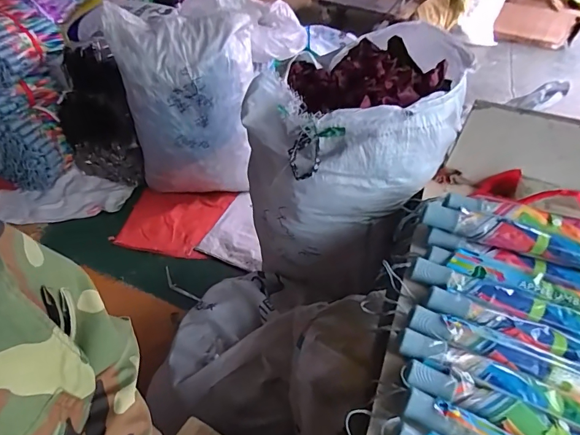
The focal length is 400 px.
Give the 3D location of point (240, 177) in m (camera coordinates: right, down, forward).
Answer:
(-0.227, -0.176, 1.787)

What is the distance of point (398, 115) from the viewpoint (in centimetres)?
74.1

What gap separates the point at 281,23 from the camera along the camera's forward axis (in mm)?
1879

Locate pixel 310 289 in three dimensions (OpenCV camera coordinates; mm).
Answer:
(48, 183, 1006)

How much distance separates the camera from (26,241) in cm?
31.3

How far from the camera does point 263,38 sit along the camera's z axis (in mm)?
1745

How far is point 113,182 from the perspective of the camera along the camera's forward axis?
1851mm

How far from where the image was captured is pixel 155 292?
4.877ft

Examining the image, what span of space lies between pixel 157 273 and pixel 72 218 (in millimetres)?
500

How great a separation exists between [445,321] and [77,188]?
171.2cm

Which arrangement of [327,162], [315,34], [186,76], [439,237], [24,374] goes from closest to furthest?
[24,374]
[439,237]
[327,162]
[186,76]
[315,34]

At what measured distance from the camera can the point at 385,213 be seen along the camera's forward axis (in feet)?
2.767

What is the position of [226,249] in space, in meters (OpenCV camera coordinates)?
(-0.270, 0.136, 1.663)

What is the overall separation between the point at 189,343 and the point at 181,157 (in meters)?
0.964

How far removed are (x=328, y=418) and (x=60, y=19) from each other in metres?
2.246

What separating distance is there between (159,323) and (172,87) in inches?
35.04

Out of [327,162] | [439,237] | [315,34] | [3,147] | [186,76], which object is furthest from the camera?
[315,34]

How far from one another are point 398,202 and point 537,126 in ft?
0.831

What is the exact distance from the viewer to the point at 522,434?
46.3 centimetres

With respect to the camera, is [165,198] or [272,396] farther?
[165,198]

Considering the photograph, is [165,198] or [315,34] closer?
[165,198]

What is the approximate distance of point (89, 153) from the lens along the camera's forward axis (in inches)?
70.02
